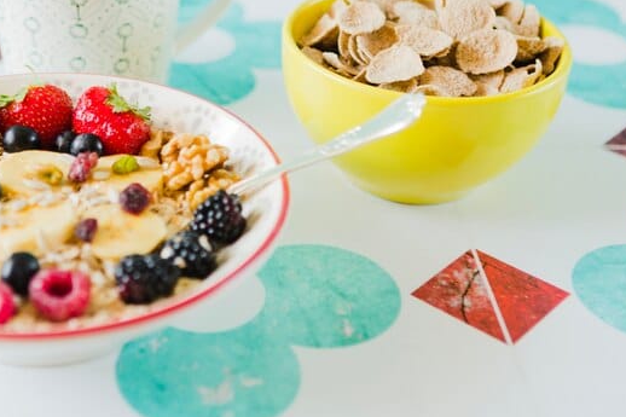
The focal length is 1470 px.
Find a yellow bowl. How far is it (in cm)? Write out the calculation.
Pixel: (439, 129)
Edge pixels: (287, 91), (533, 144)
Size in pixels = √((533 − 287)² + (144 − 91)²) = 252 px
True size ≈ 11.1 cm
Depth = focal length × true size ÷ size in pixels = 1470 × 11.1 ÷ 252 = 64.8 cm
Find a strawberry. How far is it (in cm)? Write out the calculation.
Pixel: (111, 120)
Edge pixels: (79, 99), (146, 140)
Size in pixels = √((146 − 79)² + (140 − 99)²) = 79 px
True size ≈ 3.4 cm
Depth = focal length × true size ÷ size in pixels = 1470 × 3.4 ÷ 79 = 63.3 cm
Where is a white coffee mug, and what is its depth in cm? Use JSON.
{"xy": [97, 6], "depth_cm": 68.8}
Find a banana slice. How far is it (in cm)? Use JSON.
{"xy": [24, 229], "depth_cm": 58.0}
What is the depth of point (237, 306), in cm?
61.9
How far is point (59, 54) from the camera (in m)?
0.703
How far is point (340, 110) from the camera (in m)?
0.648
